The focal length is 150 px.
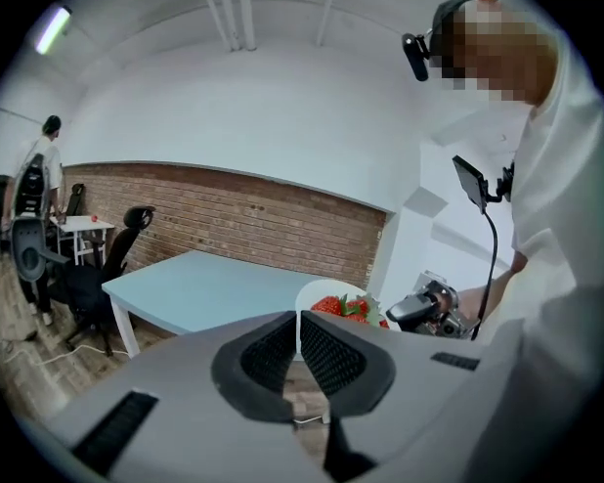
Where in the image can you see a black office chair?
(94, 278)

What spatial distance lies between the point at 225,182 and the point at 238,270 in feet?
2.27

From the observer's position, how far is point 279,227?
1.13m

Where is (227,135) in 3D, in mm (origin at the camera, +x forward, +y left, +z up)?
(873, 544, 777)

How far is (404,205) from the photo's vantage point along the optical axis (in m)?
1.06

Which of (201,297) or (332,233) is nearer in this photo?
(201,297)

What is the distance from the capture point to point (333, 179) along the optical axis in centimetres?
101.4

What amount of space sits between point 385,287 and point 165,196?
2024 mm

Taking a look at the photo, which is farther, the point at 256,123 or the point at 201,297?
the point at 256,123

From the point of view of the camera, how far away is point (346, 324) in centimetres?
8.8

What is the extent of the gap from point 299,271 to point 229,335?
1.14 metres

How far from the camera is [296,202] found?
1.13 m

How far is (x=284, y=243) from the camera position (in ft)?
3.77

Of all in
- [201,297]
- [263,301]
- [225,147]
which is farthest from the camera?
[225,147]

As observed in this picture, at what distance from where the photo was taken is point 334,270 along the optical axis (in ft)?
4.05

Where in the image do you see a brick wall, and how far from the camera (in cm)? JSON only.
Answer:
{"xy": [232, 219], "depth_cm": 107.8}

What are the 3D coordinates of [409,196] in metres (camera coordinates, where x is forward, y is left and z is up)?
(0.996, -0.846, 0.359)

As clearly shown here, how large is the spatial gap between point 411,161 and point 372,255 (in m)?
0.88

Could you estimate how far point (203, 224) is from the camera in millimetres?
1048
